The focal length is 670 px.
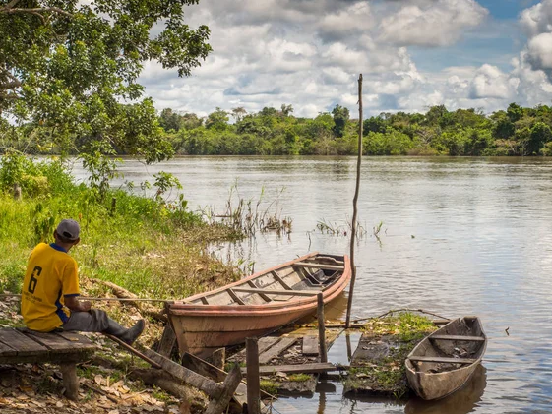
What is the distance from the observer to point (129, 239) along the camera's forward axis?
1585cm

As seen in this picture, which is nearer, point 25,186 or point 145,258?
point 145,258

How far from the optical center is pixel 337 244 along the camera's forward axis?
2186 centimetres

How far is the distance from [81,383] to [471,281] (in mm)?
11797

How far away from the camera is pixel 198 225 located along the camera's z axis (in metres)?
20.2

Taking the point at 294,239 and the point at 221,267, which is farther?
the point at 294,239

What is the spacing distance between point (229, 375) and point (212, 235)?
1385 cm

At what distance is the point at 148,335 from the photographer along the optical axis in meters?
9.68

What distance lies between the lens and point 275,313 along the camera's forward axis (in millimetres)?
10620

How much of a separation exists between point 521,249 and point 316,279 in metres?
8.83

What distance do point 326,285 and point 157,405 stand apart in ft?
27.1

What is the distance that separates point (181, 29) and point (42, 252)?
9281mm

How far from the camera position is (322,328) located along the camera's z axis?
9.37 metres

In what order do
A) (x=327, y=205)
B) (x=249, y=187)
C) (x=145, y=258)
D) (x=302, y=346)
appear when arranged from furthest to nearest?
(x=249, y=187), (x=327, y=205), (x=145, y=258), (x=302, y=346)

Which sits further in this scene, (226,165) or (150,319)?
(226,165)

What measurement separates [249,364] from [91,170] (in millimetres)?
9962

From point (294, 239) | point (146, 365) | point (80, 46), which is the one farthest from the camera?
point (294, 239)

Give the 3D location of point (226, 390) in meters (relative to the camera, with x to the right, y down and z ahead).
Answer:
(-0.46, 1.71, 6.24)

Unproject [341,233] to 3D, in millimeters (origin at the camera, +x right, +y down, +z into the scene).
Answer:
(2324, 938, 23790)

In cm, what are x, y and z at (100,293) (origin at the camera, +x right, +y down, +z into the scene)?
(-264, 131, 1015)

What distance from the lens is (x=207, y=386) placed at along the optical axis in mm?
6346

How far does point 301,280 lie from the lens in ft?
47.9

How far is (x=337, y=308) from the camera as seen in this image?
14055mm
